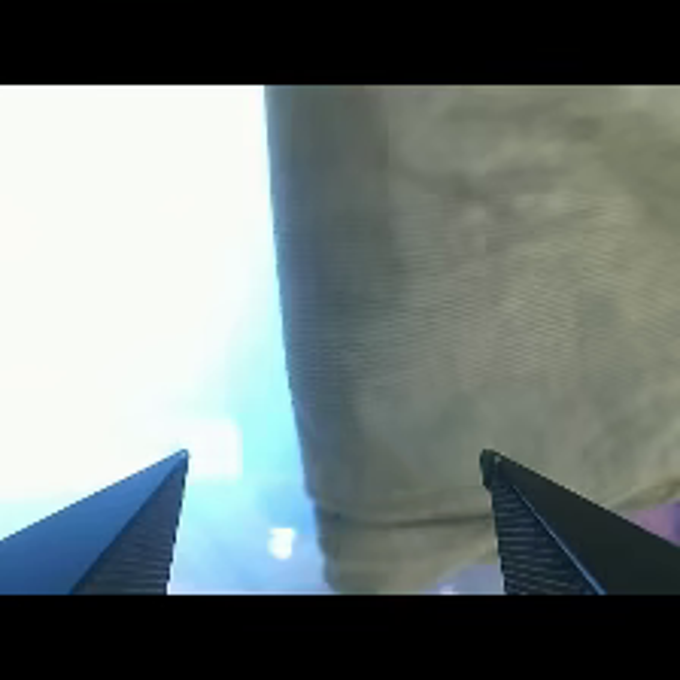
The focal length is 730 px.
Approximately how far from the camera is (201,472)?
0.771 feet

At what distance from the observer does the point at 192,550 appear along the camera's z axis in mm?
241

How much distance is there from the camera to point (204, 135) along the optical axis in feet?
0.687

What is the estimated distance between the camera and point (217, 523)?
24.3 cm

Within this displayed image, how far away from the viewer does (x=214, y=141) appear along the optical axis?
21.1 centimetres

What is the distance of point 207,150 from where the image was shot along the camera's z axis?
0.211m

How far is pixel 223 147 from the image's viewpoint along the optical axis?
213 mm

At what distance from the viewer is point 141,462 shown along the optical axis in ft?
0.730

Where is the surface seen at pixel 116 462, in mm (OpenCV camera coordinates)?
(-60, 34, 220)

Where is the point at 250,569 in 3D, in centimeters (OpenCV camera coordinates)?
(-2.3, 7.6, 25.5)

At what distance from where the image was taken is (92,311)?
0.679ft
